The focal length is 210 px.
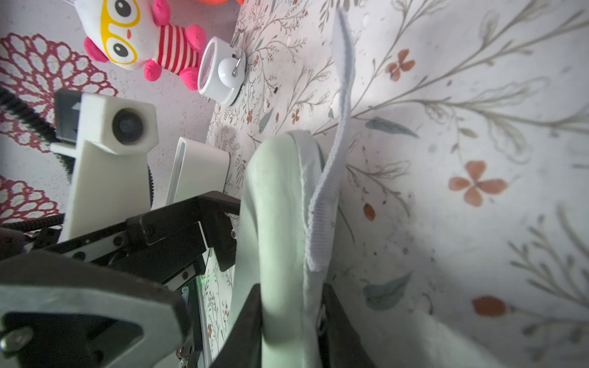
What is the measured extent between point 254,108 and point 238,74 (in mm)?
70

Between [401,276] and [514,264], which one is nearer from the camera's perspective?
[514,264]

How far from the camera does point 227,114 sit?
35.6 centimetres

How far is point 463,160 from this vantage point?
0.075 metres

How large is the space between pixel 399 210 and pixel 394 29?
8.9 cm

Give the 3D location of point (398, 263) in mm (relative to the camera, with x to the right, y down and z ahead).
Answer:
(45, 33, 87)

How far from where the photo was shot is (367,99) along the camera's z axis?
11.6 cm

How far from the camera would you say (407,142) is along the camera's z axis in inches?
3.65

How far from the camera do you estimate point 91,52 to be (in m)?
0.357

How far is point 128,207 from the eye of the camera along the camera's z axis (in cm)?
15.0

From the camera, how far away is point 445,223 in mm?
76

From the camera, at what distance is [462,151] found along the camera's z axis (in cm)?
7.5

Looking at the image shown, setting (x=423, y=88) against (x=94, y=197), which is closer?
(x=423, y=88)

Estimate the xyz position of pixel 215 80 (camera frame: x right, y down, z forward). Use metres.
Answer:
(-0.109, -0.132, 0.291)

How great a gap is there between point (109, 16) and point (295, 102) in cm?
37.3

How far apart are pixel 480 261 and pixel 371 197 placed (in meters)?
0.045

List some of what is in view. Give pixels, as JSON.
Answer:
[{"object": "pale webbing strap", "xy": [334, 166]}]

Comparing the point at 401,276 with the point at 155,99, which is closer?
the point at 401,276
